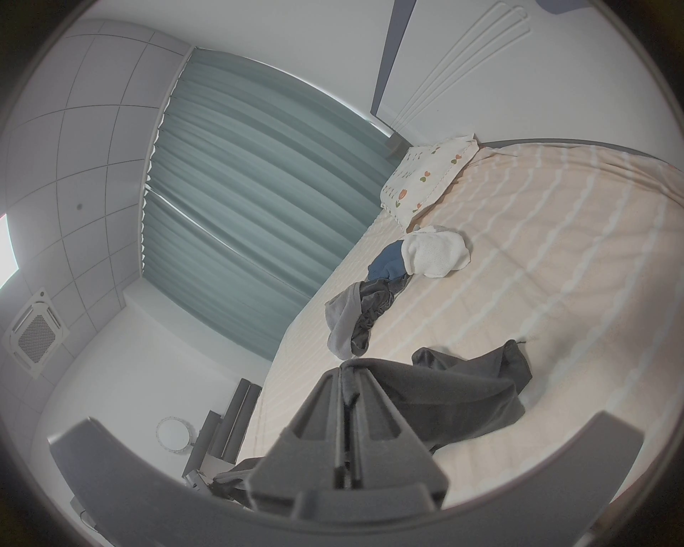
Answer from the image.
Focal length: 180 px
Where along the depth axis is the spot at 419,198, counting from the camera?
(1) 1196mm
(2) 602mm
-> (2) 602mm
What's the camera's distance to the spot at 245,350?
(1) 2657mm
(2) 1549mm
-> (1) 2657mm
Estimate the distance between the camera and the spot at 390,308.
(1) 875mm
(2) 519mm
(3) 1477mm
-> (2) 519mm
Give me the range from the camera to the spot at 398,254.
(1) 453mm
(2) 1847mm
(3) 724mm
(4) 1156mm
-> (1) 453mm
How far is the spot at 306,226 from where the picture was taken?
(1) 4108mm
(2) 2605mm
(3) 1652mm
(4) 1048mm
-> (3) 1652mm
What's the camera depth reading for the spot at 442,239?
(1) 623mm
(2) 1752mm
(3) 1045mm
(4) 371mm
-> (4) 371mm
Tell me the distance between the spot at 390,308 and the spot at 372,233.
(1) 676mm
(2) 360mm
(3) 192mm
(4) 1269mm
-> (1) 676mm
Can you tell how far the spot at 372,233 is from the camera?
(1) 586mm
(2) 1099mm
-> (2) 1099mm
